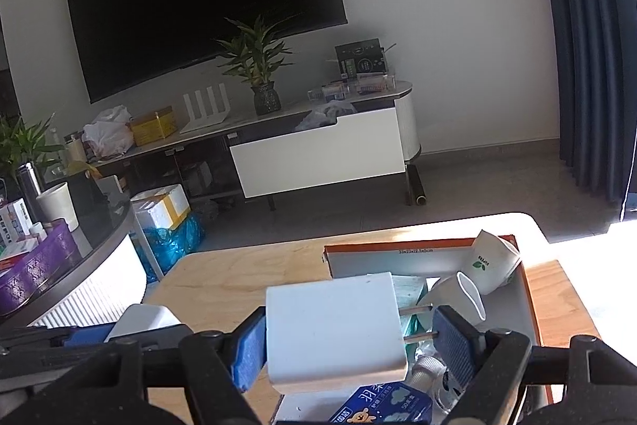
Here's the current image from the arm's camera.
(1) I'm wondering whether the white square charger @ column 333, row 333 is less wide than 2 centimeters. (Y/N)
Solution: N
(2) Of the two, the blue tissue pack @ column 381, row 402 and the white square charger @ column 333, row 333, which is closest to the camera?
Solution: the white square charger
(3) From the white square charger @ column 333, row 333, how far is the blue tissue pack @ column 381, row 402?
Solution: 18.8 centimeters
